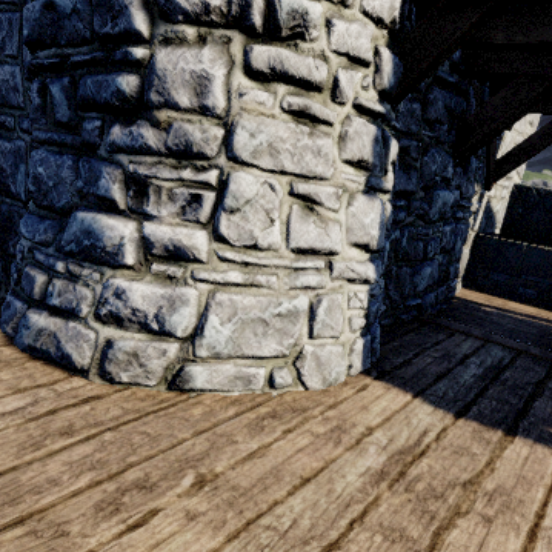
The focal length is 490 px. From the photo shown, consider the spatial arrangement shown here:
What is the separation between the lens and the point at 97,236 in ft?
12.8

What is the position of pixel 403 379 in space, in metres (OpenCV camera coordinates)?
(1.23, 1.00, 4.54)

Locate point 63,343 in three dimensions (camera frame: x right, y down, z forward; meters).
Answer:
(-1.63, 0.55, 3.89)

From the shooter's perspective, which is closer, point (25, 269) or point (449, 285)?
point (25, 269)

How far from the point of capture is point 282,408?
3706 millimetres

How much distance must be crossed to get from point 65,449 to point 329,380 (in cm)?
213

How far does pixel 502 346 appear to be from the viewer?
5885mm

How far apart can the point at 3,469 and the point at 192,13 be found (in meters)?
2.98

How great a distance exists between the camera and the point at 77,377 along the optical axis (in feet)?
12.6

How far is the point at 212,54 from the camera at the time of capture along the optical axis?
352 centimetres

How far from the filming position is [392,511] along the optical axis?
8.66 ft

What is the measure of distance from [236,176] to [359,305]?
5.24 feet

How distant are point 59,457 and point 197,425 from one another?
883 mm

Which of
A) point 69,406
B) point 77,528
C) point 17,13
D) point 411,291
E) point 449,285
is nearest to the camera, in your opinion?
point 77,528

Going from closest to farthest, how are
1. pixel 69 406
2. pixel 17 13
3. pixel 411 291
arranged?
pixel 69 406
pixel 17 13
pixel 411 291

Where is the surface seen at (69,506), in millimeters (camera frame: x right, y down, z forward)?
(-1053, 1188, 2438)

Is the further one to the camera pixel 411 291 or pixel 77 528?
pixel 411 291

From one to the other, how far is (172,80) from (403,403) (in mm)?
2986

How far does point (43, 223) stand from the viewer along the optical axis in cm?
448

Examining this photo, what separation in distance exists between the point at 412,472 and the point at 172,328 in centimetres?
199

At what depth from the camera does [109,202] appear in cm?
390

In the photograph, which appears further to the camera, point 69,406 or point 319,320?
point 319,320

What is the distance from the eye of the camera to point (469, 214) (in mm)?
8054
